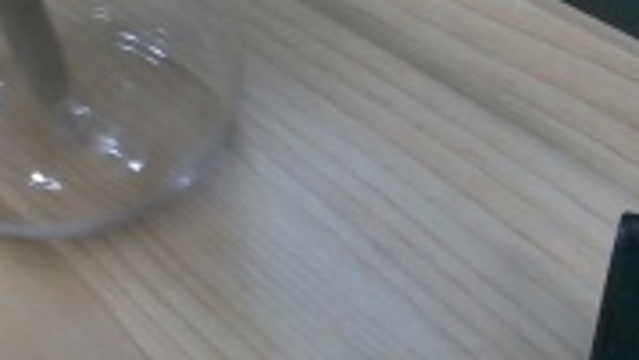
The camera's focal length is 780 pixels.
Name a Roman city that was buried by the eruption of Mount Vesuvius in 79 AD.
Pompeii was buried by that eruption.
Estimate depth: the spot at 630,44. [centimeters] Answer in JSON.
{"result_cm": 18.3}
Can you tell if the spot at 290,269 is closer to the camera than the spot at 37,19? Answer in JSON.
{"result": false}
Which is closer to the camera if you compare the spot at 69,311 and the spot at 255,83? Answer in JSON.
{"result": "spot at 69,311"}
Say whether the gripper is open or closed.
I can't tell whether the gripper is open or closed, because not enough of it is clearly in view.
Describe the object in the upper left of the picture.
It is a clear, round, shiny object, like a glass or plastic dish, with a greyish rod-like part at its middle.
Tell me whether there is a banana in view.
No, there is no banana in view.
